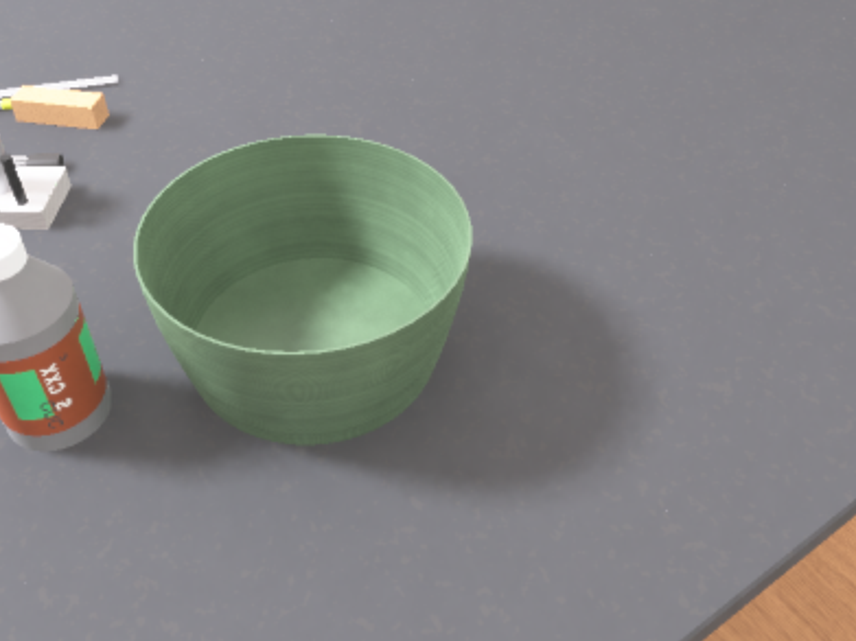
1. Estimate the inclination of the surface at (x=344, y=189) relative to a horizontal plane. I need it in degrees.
81
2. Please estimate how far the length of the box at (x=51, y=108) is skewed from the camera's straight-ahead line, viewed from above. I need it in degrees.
84
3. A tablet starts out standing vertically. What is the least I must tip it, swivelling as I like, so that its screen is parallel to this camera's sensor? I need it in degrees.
46
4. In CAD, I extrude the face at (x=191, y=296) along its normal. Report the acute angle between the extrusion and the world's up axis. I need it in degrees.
77
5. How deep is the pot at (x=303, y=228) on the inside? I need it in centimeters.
9.4
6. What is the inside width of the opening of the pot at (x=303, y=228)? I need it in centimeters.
18.8
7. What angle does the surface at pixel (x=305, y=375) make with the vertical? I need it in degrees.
5
